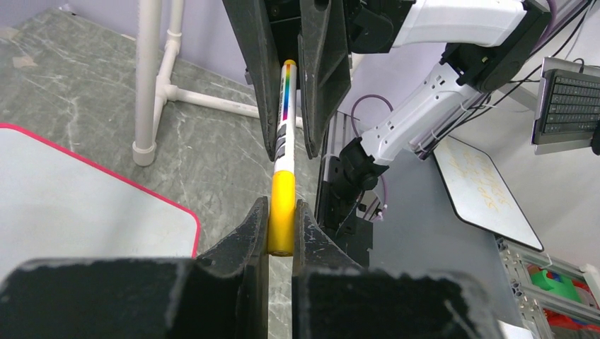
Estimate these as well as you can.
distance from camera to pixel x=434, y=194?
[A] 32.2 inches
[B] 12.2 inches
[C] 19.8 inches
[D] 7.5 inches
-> [A] 32.2 inches
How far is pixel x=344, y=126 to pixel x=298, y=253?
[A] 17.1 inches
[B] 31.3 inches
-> [B] 31.3 inches
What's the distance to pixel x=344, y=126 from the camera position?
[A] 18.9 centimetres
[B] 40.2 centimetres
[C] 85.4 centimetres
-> [C] 85.4 centimetres
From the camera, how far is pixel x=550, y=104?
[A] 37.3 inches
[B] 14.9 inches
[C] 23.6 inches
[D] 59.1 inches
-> [C] 23.6 inches
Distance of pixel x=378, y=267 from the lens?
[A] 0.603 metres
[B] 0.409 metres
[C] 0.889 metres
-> [A] 0.603 metres
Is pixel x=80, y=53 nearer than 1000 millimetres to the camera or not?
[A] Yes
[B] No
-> [A] Yes
